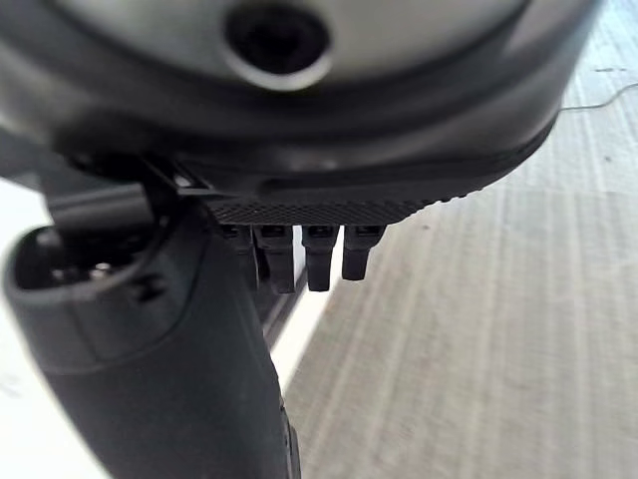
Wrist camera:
Q: Please compute the straight-line distance between pixel (518, 346) and pixel (510, 389). Report lengths in m.
A: 0.082
Q: In this photo, does pixel (510, 389) lie less than 0.3 m from the point the shot was taken from? Answer yes or no.
A: No.
Q: Depth estimate for pixel (549, 444), please. Report lengths in m.
A: 0.473
